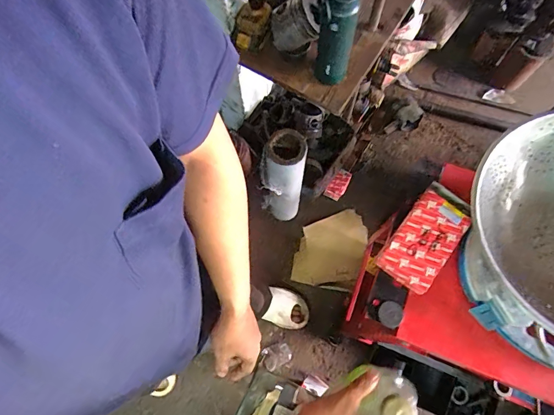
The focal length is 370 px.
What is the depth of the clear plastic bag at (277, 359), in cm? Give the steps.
Edge pixels: (262, 363), (289, 348)
Physical span ~ 10.6 cm
Apparent span = sqrt((289 - 262)**2 + (363 - 348)**2) = 31 px
Distance = focal length * physical span / apparent span = 370 * 10.6 / 31 = 126.5 cm
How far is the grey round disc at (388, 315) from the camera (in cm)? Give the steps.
Edge pixels: (390, 300), (390, 329)
Physical span ~ 4.7 cm
Apparent span = 329 - 300 = 29 px
Distance = focal length * physical span / apparent span = 370 * 4.7 / 29 = 60.0 cm
